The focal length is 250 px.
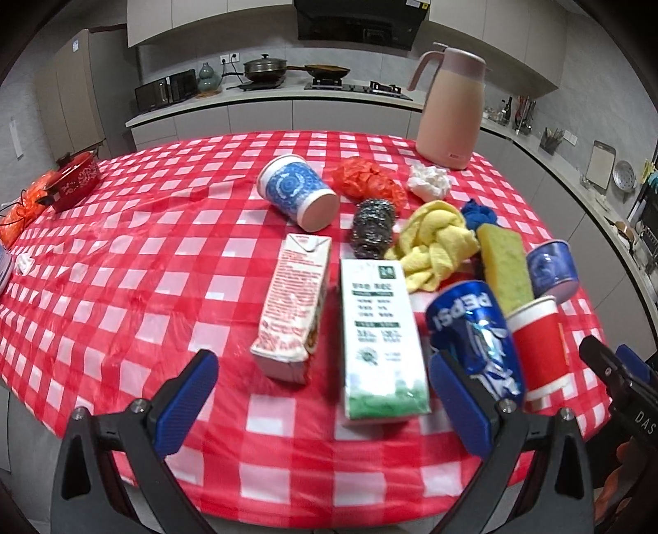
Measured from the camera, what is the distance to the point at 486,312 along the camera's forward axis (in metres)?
0.15

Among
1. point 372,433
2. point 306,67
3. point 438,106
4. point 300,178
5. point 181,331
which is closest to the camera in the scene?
point 372,433

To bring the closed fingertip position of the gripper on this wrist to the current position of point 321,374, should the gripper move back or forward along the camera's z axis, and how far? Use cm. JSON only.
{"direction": "forward", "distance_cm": 5.3}

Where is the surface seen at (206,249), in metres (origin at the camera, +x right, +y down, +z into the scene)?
(-0.131, -0.035, 0.265)

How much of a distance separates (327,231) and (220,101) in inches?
65.66

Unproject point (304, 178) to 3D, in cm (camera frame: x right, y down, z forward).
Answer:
(-1.8, -11.2, 25.8)

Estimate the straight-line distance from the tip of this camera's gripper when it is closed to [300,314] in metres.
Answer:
0.04

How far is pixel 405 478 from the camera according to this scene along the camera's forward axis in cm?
12.9

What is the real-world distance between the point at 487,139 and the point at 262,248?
2006mm

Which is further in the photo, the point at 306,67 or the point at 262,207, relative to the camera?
the point at 306,67

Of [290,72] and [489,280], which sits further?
[290,72]

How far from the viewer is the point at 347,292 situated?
0.619 ft

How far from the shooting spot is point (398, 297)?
18.8 cm

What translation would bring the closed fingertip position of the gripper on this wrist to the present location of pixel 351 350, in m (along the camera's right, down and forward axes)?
(0.020, 0.011, 0.027)

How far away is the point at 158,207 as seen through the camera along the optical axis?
313mm

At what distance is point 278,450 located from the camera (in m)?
0.14

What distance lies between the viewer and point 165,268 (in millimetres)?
245

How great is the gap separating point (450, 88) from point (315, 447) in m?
0.56

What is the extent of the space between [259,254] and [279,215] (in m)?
0.07

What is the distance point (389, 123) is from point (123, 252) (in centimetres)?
167.5

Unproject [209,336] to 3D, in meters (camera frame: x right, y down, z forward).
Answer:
(-0.096, 0.049, 0.199)

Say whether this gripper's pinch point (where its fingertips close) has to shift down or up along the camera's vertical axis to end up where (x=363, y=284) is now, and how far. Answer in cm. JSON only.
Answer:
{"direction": "up", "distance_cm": 3.1}

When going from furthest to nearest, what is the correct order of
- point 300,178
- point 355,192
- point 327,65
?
1. point 327,65
2. point 355,192
3. point 300,178

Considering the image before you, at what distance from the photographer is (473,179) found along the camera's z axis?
0.42 metres

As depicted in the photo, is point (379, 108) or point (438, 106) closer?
point (438, 106)

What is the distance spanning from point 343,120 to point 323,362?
164.1 cm

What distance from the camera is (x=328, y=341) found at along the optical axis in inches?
7.96
